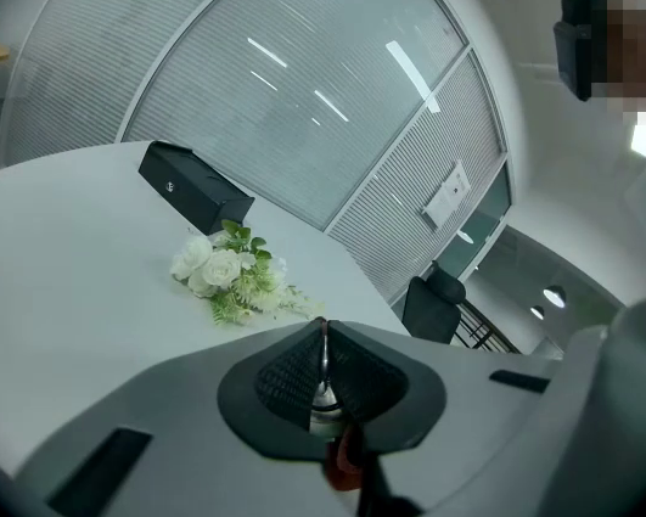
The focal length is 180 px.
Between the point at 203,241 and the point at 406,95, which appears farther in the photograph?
the point at 406,95

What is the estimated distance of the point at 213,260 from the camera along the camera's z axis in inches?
7.01

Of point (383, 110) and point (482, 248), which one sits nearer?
point (383, 110)

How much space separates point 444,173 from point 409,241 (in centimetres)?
56.5

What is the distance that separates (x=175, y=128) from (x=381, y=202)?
3.639 feet

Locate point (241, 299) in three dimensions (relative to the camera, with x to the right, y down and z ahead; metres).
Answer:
(-0.103, 0.054, 0.224)

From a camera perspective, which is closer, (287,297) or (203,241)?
(203,241)

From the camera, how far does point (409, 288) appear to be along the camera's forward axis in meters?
0.89

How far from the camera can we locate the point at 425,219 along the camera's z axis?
49.15 inches

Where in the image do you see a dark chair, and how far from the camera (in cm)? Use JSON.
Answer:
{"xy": [430, 305], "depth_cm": 92.1}

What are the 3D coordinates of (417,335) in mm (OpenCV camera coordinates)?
(489, 409, 878)

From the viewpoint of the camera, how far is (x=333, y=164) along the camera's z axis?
825 mm

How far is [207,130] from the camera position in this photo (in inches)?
22.23

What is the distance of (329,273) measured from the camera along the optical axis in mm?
575

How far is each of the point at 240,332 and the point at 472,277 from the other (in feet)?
10.28

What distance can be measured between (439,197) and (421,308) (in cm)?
81.6

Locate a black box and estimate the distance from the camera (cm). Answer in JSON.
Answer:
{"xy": [191, 189], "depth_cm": 28.6}

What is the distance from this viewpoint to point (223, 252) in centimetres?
18.7

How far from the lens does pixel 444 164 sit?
1032 mm
